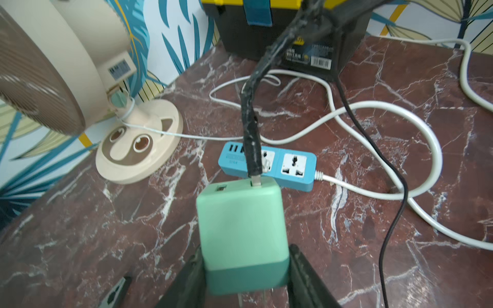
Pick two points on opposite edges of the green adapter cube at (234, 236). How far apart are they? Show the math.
Actual size ≈ 3.8 cm
Edge pixels: (200, 241), (285, 230)
Size in the image = √((285 − 200)² + (241 − 230)²) = 86 px
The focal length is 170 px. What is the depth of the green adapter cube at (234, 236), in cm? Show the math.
Depth = focal length × actual size ÷ size in the image = 170 × 3.8 ÷ 86 = 7.5 cm
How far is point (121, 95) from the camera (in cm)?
34.0
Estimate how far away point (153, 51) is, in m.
0.49
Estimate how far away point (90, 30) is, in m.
0.26
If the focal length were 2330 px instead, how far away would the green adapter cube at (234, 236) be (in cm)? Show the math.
Depth = focal length × actual size ÷ size in the image = 2330 × 3.8 ÷ 86 = 103.0 cm
